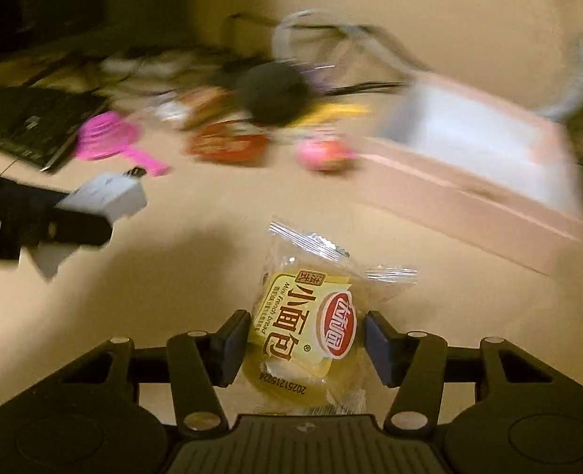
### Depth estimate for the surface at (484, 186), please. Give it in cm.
Around 24.9 centimetres.

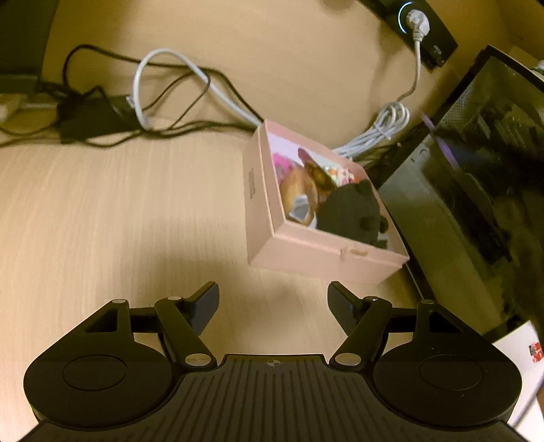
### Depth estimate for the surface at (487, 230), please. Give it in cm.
Around 29.4 centimetres.

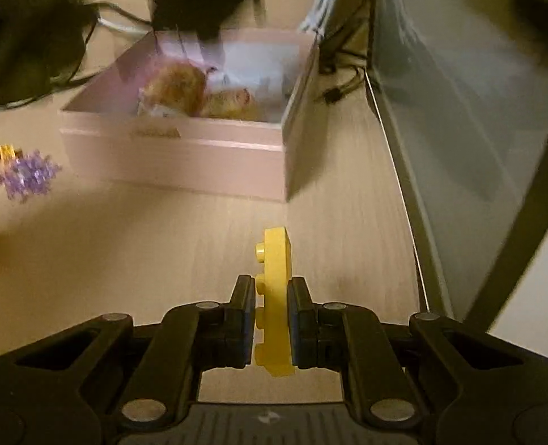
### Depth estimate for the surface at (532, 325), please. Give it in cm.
Around 14.1 centimetres.

